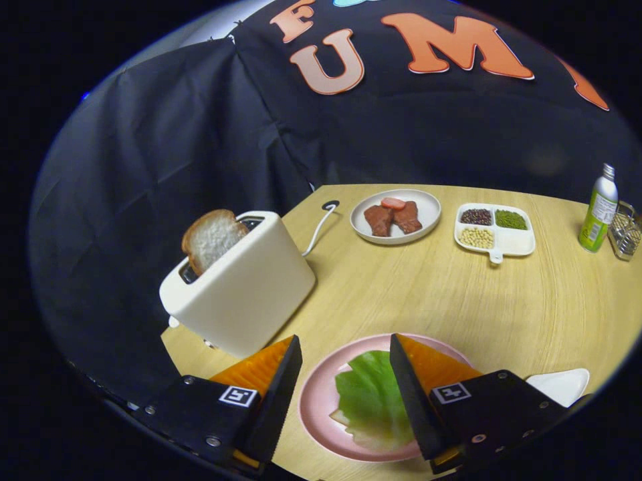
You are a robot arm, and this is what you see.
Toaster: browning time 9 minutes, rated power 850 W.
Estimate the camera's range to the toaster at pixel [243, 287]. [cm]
27.2 centimetres, roughly.

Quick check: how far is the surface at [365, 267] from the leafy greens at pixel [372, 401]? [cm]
The distance is about 26.4 centimetres.

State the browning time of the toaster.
9 minutes

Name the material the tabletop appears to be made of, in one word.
Wood

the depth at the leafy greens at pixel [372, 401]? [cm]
Depth: 17.5 centimetres.

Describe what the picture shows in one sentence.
A gripper reaches over a plate with lettuce on a table that also holds a toaster with bread, a plate of brown meat-like pieces, a divided dish and a bottle, with a dark cloth backdrop behind.

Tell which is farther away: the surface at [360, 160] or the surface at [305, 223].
The surface at [360, 160] is deeper.

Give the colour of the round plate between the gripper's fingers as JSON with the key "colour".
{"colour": "pink"}

